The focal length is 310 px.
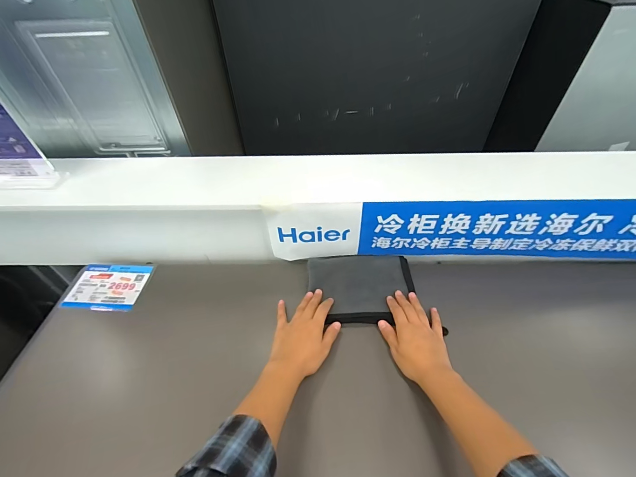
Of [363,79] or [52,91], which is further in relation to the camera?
[363,79]

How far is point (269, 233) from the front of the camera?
0.571 metres

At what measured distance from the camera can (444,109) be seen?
35.86 inches

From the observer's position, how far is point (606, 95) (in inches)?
35.89

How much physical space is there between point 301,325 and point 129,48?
55.1 centimetres

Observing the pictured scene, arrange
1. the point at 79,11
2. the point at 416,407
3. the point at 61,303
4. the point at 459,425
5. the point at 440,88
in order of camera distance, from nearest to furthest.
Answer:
the point at 459,425, the point at 416,407, the point at 79,11, the point at 61,303, the point at 440,88

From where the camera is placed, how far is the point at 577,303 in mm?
875

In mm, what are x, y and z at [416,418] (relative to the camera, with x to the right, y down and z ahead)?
(137, 250, 425)

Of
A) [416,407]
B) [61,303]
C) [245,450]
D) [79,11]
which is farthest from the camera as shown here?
[61,303]

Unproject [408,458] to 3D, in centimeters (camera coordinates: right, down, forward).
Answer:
(11.8, 28.5, 39.6)

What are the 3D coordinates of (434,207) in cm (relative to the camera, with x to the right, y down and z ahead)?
(19.2, -5.1, 50.3)

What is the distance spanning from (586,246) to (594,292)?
1.221 ft

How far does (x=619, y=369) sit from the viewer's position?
849 mm

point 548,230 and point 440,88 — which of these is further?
point 440,88

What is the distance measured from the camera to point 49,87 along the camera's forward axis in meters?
0.575

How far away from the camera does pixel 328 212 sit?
1.718 ft

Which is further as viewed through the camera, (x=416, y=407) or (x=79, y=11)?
(x=79, y=11)

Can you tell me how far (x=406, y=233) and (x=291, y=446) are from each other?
14.75 inches

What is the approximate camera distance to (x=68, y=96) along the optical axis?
0.584 meters

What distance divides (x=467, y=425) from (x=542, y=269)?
747mm

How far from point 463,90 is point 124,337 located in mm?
1102

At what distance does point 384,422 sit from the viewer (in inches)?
16.51

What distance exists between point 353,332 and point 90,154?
67.7 centimetres
